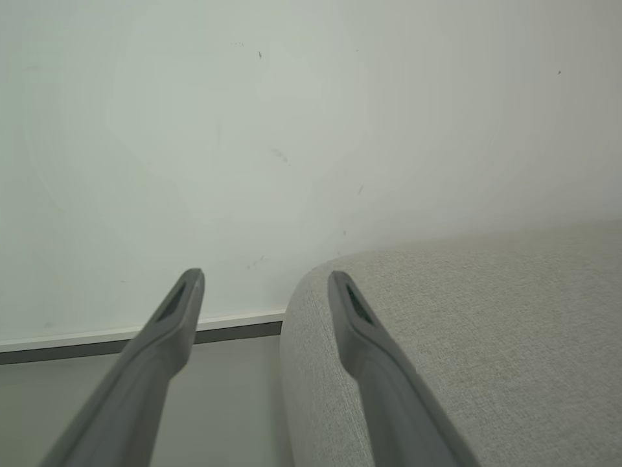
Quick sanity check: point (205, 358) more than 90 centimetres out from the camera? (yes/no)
no
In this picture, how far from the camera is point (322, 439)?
25.5 centimetres
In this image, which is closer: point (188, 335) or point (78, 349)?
point (188, 335)
